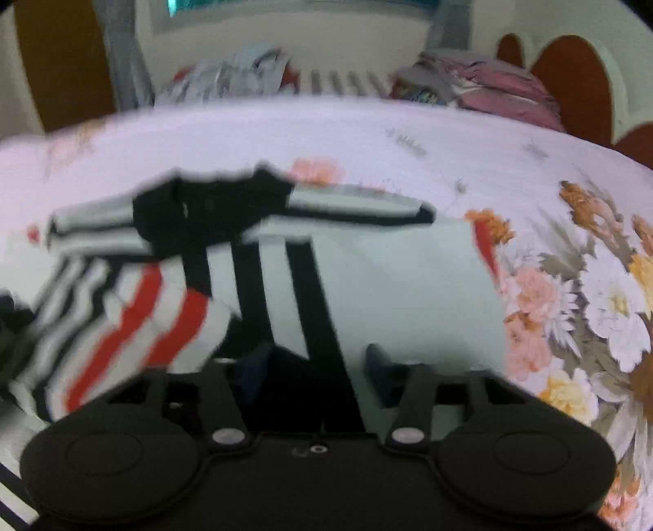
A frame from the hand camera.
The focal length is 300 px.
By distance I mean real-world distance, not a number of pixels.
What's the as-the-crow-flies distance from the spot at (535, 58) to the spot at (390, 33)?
0.792m.
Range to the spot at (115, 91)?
1.217m.
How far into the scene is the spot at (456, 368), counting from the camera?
0.155m.
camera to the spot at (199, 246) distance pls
0.212m.
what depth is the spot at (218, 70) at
0.960m.
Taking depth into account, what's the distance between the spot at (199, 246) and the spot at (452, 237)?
0.188m.
